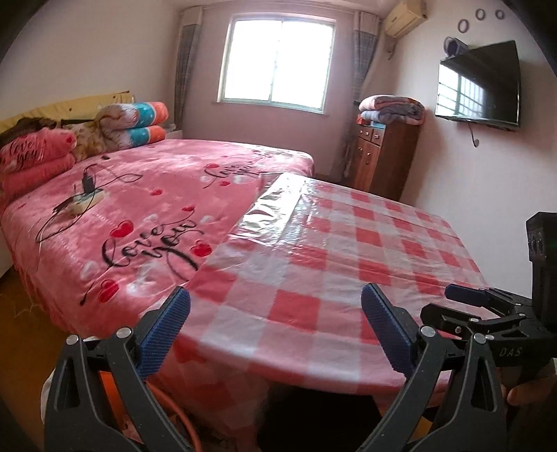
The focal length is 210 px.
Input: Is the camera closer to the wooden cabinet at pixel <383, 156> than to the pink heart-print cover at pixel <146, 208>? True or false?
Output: false
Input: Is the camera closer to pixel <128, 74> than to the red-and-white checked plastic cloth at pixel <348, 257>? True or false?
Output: false
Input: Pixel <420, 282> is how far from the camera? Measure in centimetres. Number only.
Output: 30.4
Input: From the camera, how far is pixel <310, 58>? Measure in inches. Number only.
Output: 80.9
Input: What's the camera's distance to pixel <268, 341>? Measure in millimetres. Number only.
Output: 204
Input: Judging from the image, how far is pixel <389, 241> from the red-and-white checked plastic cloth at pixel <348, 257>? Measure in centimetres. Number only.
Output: 13.5
